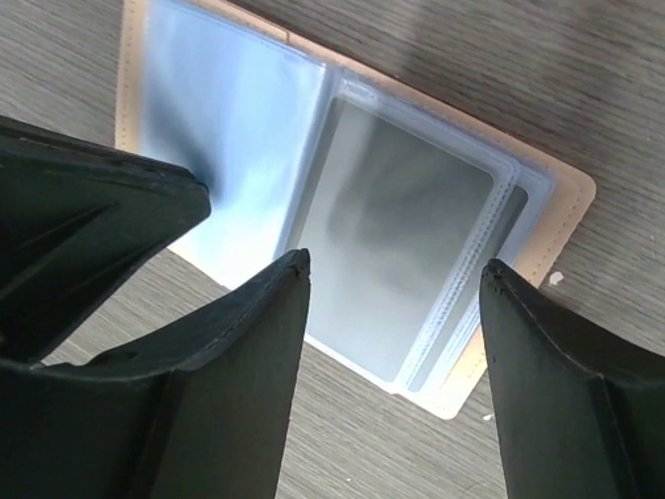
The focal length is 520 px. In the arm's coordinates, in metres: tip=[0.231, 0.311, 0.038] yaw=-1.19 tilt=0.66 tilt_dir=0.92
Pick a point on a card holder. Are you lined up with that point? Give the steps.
Card holder: at (318, 153)
Spot straight below the gripper: (412, 247)
Error right in the image ≈ -0.031 m
Error up in the image ≈ 0.027 m
Image right, in the arm's axes = (cos(yaw), sin(yaw)) = (cos(-1.19), sin(-1.19)) = (0.372, -0.928)
Image up, in the arm's axes = (-sin(yaw), cos(yaw)) = (0.928, 0.372)
Move = error right × image right + error up × image up = -0.031 × (0.372, -0.928) + 0.027 × (0.928, 0.372) = (0.014, 0.039) m
Target = tip + move = (0.231, 0.311) + (0.014, 0.039) = (0.245, 0.350) m
Length of the move = √(0.014² + 0.039²) = 0.041 m
Lined up (within 0.02 m)? 0.041 ≥ 0.02, so no
